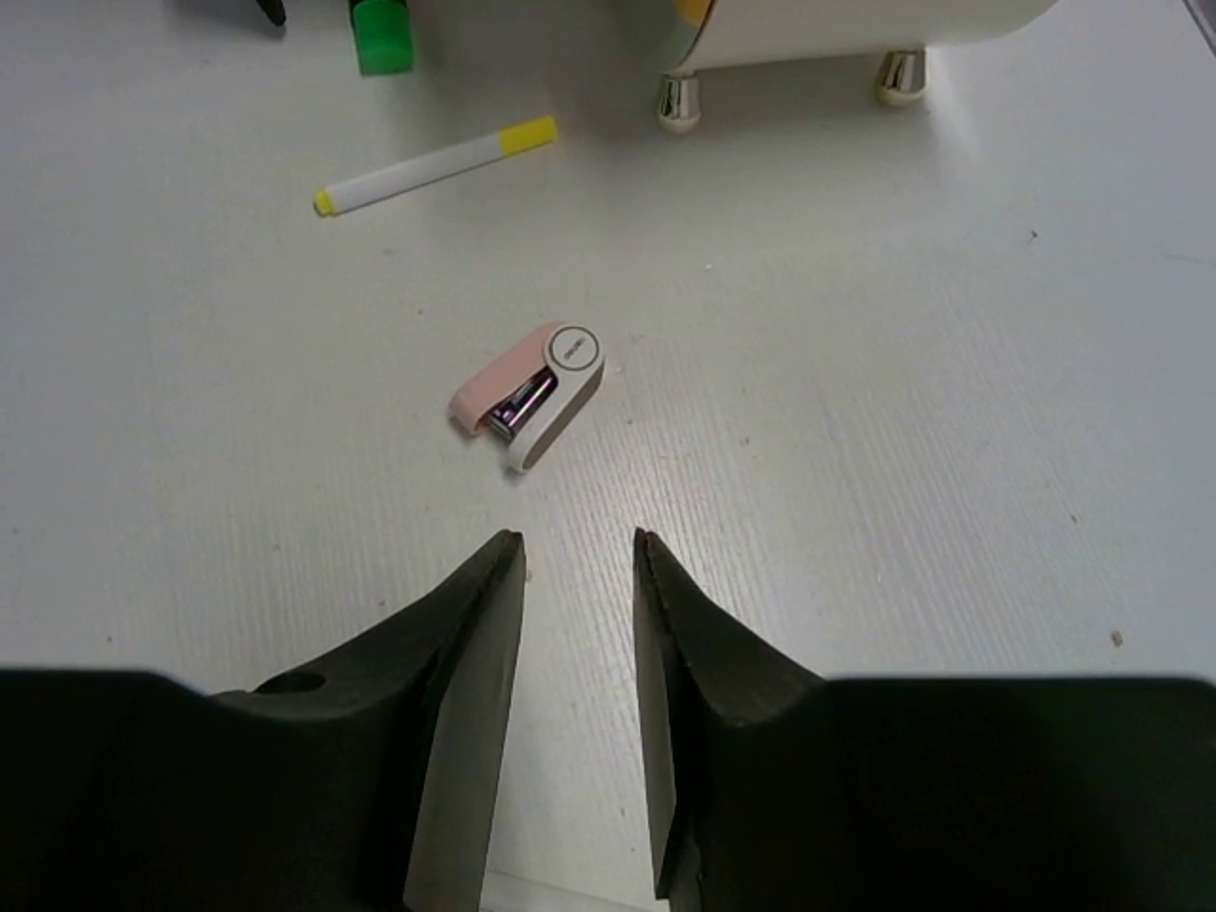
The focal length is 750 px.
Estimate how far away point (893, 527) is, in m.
0.335
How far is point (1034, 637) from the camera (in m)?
0.327
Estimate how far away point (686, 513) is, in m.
0.327
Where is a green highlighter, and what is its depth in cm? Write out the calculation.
Pixel: (386, 29)
Endpoints: (356, 39), (410, 32)
Apparent size = sqrt((410 - 356)^2 + (39 - 32)^2) = 54 px
Real size ≈ 2.7 cm
Distance from the camera = focal length * real size / apparent size = 750 * 2.7 / 54 = 37.5 cm
